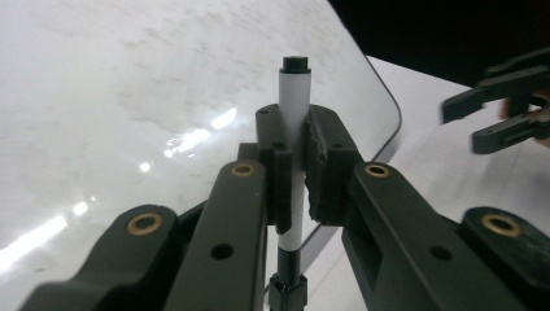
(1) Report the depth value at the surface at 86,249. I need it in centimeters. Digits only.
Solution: 16.0
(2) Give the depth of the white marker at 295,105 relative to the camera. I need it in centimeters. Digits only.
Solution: 10.6
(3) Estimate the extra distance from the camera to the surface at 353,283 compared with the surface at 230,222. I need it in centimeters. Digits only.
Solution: 17.8
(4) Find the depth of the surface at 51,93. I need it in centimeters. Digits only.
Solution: 17.2
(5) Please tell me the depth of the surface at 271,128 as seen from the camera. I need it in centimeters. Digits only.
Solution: 9.8
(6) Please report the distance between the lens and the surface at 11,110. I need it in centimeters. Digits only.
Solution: 16.0
